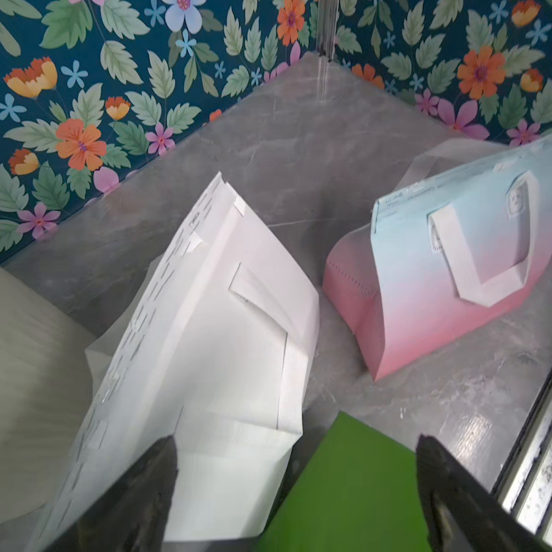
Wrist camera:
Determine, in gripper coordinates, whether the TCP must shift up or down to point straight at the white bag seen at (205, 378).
down
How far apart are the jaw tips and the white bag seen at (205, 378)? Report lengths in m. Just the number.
0.165
